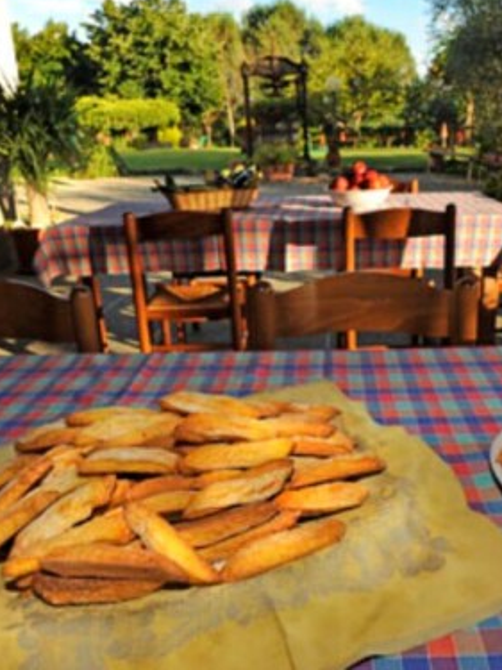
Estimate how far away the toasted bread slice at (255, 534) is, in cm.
52.0
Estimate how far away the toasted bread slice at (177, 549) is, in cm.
48.9
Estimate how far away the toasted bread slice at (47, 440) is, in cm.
68.2
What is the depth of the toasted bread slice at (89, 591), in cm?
47.6
